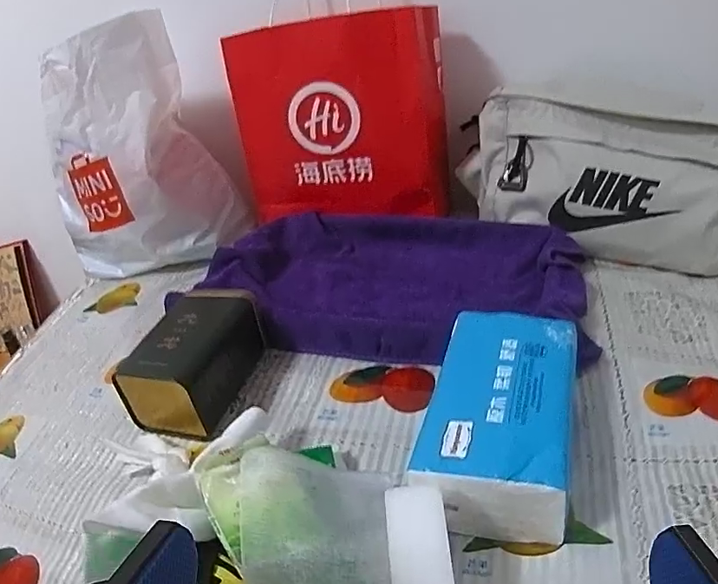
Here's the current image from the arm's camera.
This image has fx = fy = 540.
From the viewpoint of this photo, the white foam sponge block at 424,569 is 22.1 cm away.
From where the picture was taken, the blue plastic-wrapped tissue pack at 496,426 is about 28.5 cm away.
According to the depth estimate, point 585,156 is 51.9 cm from the camera.
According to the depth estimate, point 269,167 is 64.4 cm from the camera.
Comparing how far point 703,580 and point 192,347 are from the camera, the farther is point 192,347.
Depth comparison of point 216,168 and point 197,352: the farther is point 216,168.
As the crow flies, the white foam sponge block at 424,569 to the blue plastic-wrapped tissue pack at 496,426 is 9.6 cm.
